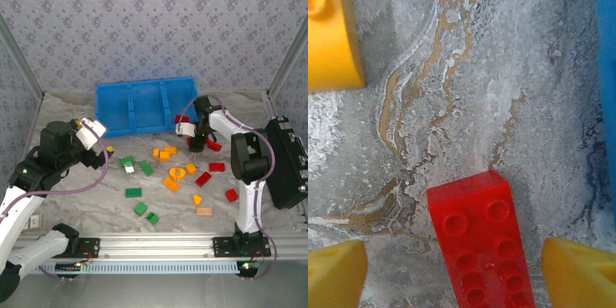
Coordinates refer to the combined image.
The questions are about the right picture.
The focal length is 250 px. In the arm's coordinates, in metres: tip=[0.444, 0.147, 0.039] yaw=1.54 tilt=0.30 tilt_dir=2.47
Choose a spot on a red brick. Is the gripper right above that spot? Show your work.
Red brick: at (479, 254)
Where the gripper would land: (452, 247)
Offset right in the picture ≈ 0.010 m
Offset up in the picture ≈ -0.005 m
Picture right, in the arm's axes = (cos(yaw), sin(yaw)) = (cos(1.54), sin(1.54)) = (0.031, 1.000)
Picture up, in the arm's axes = (-sin(yaw), cos(yaw)) = (-1.000, 0.031)
Move = offset right × picture right + offset up × picture up = 0.010 × (0.031, 1.000) + (-0.005) × (-1.000, 0.031) = (0.005, 0.010) m
New position = tip + move = (0.444, 0.147) + (0.005, 0.010) = (0.449, 0.157) m
Length of the move = √(0.005² + 0.010²) = 0.011 m
Lined up (within 0.02 m)? 0.011 < 0.02, so yes
